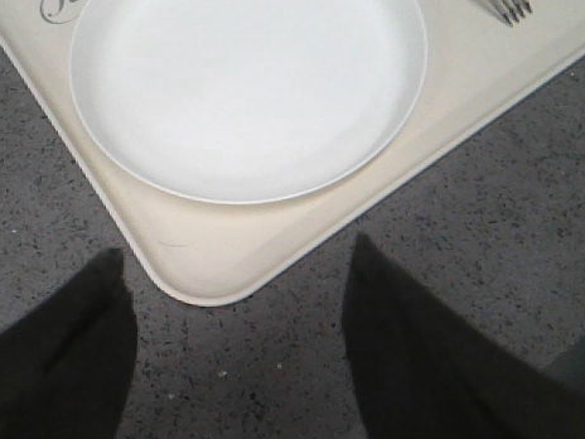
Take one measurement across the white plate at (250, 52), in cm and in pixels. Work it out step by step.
Actual size ≈ 18.4 cm
Edges: (71, 58), (425, 58)
Size in the image = 425 - 71 = 354 px
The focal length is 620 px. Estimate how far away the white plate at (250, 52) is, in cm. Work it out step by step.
Distance = focal length · actual size / size in the image = 620 · 18.4 / 354 = 32.2 cm
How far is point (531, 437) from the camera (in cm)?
6.4
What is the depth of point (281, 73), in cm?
33.1
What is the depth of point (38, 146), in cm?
32.5
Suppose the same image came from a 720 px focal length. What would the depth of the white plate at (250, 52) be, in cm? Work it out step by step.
Distance = focal length · actual size / size in the image = 720 · 18.4 / 354 = 37.4 cm
